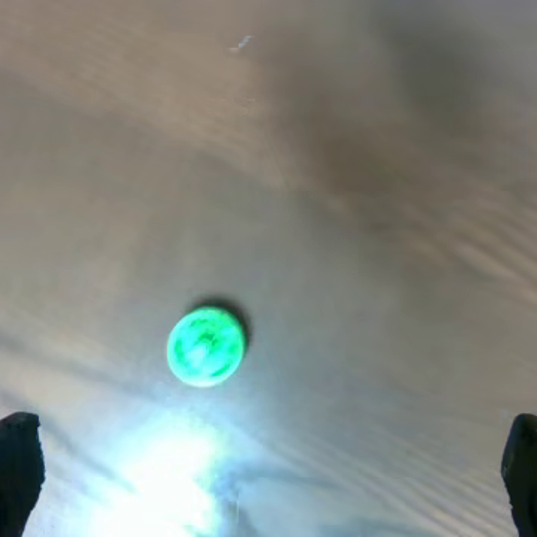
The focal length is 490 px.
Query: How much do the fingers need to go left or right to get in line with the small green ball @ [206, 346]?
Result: Left by 4.1 centimeters
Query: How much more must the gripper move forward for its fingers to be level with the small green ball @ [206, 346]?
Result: 20.9 centimeters
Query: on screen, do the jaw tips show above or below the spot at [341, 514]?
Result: Above
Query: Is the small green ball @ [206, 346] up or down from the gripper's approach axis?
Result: Down
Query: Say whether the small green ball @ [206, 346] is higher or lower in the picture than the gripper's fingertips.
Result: Higher
